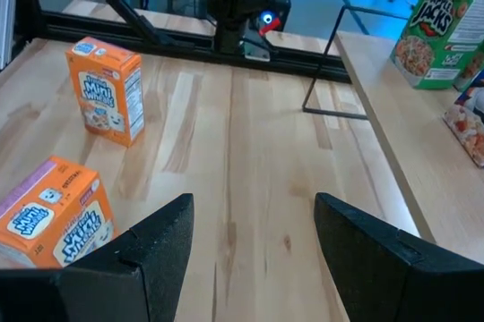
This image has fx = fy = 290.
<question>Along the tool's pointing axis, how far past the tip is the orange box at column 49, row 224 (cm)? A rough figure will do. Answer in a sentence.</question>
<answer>The forward distance from the fingertips along the approach axis to the orange box at column 49, row 224 is 7 cm.</answer>
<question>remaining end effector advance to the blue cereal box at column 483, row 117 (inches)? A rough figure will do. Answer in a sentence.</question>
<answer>Only counting the approach direction, the blue cereal box at column 483, row 117 is forward of the fingertip plane by 6 in.</answer>
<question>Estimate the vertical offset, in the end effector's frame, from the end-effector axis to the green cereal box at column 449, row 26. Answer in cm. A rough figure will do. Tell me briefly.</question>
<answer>Shift 8 cm up.</answer>
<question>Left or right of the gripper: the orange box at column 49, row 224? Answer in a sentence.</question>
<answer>To line up with the orange box at column 49, row 224, the gripper must shift left.</answer>
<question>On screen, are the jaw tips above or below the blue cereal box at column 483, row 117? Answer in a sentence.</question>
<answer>The jaw tips appear below the blue cereal box at column 483, row 117 in the picture.</answer>
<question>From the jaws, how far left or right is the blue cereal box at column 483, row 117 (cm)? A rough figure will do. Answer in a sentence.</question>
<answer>Taken left-right from the claw, the blue cereal box at column 483, row 117 is located 21 cm to the right.</answer>
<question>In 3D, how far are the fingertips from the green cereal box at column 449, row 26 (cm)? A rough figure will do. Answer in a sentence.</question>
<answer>The gap between the jaw tips and the green cereal box at column 449, row 26 is about 32 cm.</answer>
